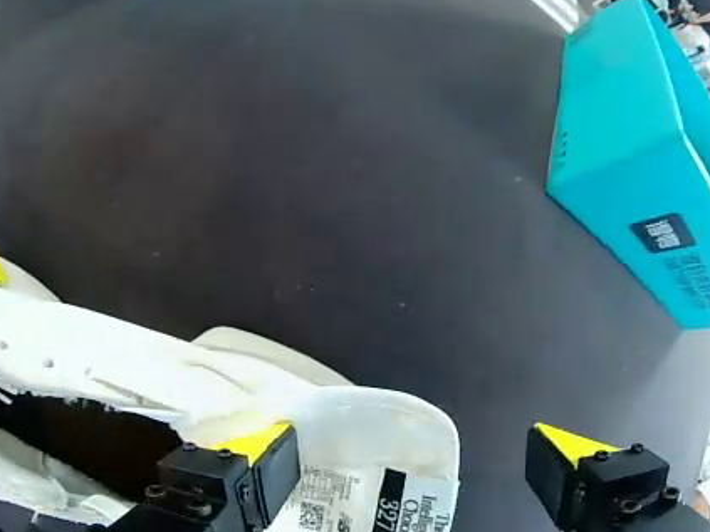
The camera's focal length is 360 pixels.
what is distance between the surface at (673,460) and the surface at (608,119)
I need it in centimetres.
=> 50.7 cm
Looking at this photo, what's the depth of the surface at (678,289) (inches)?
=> 10.9 in
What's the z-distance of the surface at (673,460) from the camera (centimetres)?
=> 30.6 cm
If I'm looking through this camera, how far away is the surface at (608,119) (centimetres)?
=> 22.2 cm
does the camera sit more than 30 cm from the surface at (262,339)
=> no
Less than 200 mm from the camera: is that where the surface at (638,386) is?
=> no
